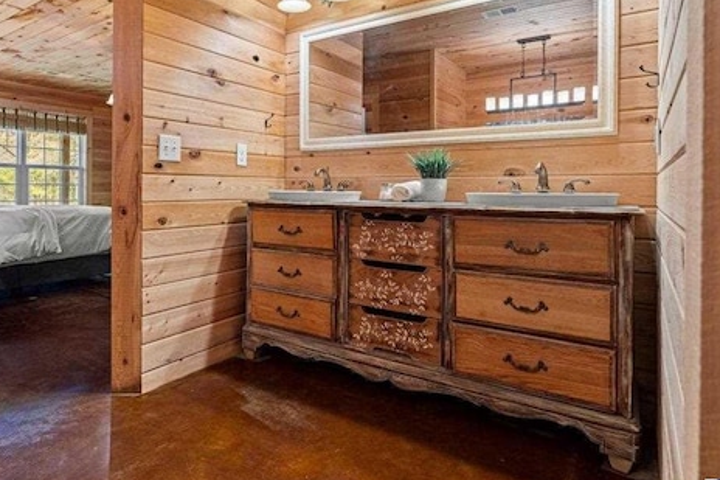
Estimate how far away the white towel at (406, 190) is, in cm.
212.9
